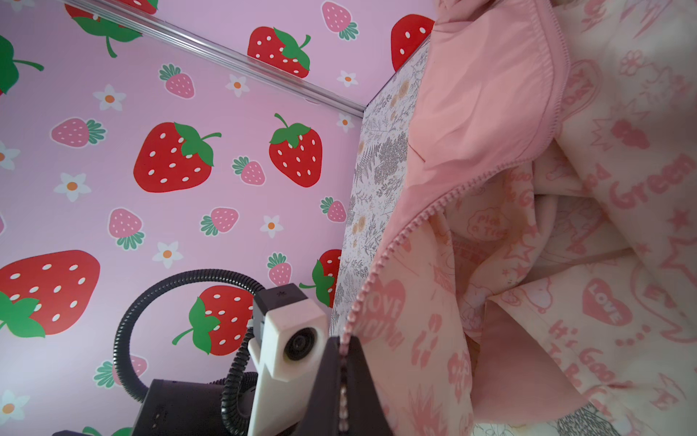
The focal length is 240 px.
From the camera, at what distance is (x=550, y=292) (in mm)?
192

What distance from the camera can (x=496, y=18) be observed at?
0.250 meters

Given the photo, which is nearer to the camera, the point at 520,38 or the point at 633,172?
the point at 633,172

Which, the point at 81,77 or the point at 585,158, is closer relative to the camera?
the point at 585,158

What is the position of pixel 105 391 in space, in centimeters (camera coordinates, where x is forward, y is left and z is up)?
(55.3, 54.1, -38.0)

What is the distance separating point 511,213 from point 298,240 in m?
0.592

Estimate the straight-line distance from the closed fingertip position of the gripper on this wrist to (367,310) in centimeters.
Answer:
1.8

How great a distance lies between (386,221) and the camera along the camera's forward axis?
1.640 ft

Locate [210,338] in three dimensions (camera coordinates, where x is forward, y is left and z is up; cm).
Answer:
(63.4, 34.8, -30.4)

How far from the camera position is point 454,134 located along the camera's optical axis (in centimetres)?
28.2

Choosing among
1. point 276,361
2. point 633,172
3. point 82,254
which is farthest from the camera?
point 82,254

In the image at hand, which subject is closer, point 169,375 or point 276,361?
point 276,361

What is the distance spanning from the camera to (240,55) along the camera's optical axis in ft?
2.281

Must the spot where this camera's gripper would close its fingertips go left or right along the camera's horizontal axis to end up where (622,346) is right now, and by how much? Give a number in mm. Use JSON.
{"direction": "right", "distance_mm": 181}

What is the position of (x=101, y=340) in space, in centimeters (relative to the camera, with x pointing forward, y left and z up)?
(56.0, 55.6, -27.3)

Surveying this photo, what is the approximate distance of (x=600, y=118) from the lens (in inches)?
6.62

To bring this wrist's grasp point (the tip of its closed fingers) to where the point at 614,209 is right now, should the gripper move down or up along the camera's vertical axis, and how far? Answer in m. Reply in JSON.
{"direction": "up", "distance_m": 0.052}

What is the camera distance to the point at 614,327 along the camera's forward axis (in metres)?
0.163

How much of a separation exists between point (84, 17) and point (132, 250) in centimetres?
55.2

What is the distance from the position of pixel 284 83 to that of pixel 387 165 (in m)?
0.434

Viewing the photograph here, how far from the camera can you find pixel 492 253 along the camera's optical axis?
0.254 meters

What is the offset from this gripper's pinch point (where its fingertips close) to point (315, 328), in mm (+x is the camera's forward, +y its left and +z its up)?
(45, 15, -11)

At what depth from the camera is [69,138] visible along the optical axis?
1.879 ft

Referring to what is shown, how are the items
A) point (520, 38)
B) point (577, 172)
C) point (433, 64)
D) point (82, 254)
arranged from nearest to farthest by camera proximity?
point (577, 172) < point (520, 38) < point (433, 64) < point (82, 254)

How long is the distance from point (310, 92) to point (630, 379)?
81.3cm

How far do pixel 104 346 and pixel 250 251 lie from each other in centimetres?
36.5

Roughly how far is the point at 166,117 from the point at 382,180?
58.5cm
